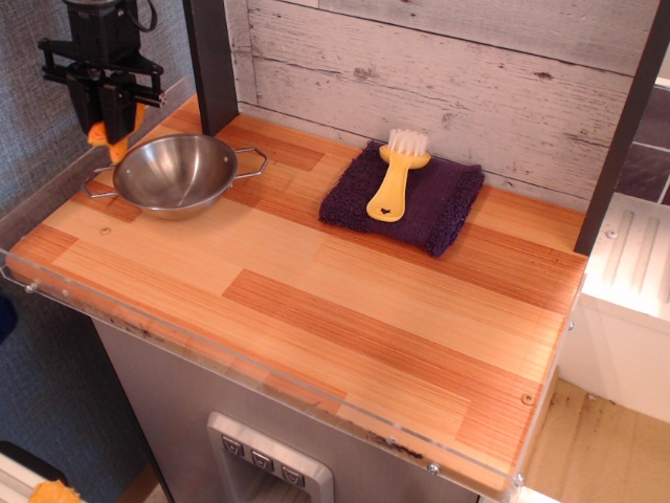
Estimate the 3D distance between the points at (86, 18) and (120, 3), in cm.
2.8
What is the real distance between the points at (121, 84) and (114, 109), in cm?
2.0
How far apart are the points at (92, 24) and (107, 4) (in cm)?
1.9
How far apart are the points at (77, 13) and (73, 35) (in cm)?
1.8
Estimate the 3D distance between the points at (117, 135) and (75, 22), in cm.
8.6
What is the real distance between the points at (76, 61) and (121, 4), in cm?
5.3
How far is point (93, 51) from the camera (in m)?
0.457
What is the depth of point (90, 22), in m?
0.443
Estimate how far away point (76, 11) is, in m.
0.441
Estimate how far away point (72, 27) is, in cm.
45.0
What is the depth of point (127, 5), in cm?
46.2
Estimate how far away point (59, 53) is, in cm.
47.1
